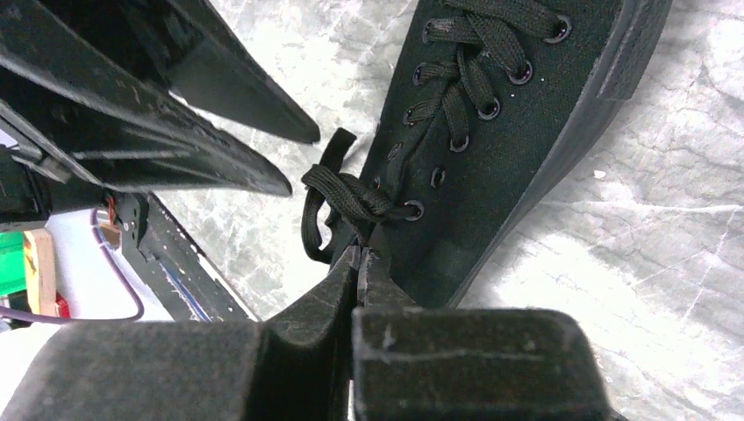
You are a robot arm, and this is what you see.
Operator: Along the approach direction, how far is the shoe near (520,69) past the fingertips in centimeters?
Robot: 4.1 cm
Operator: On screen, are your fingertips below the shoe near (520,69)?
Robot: yes
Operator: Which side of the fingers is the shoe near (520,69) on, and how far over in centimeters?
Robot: right 5.5 cm
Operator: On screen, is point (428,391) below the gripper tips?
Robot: yes
